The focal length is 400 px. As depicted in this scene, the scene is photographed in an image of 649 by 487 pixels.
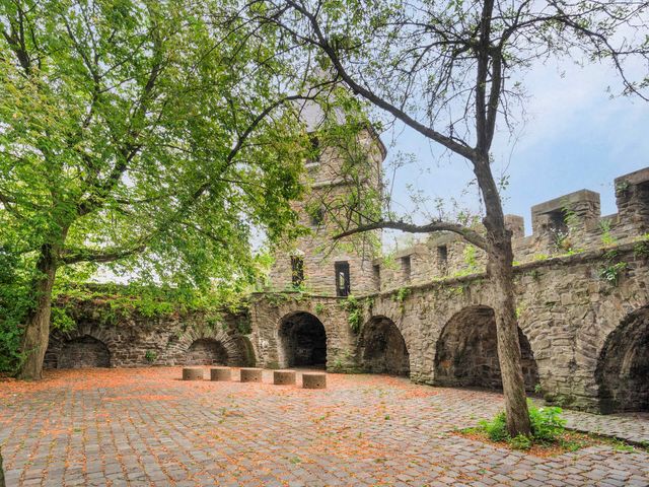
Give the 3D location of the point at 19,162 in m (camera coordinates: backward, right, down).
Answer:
(-8.05, -6.10, -1.61)

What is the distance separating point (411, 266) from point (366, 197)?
783 centimetres

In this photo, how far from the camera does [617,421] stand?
22.3ft

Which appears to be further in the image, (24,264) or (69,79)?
(24,264)

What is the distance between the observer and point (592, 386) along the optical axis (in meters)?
7.47

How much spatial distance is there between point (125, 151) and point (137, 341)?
9367 millimetres

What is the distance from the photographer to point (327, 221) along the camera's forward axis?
890 cm

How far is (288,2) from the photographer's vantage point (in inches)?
235

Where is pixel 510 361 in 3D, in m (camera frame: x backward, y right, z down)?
(-5.63, 2.60, 1.65)

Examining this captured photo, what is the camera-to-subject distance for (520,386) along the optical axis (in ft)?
18.3

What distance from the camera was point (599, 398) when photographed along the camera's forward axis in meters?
7.41

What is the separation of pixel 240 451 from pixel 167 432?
1.57m

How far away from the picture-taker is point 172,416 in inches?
277

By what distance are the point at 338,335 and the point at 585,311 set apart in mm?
9768

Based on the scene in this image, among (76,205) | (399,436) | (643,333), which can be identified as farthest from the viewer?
(76,205)

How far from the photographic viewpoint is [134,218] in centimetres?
877

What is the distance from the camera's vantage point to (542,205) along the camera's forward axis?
31.0 feet

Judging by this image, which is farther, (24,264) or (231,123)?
(24,264)

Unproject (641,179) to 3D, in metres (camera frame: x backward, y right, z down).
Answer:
(-7.64, 6.01, -1.22)

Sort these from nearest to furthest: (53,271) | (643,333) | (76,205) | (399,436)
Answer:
(399,436)
(643,333)
(76,205)
(53,271)

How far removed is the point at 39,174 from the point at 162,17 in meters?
3.78

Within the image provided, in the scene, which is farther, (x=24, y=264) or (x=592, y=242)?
(x=24, y=264)

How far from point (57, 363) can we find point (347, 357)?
423 inches
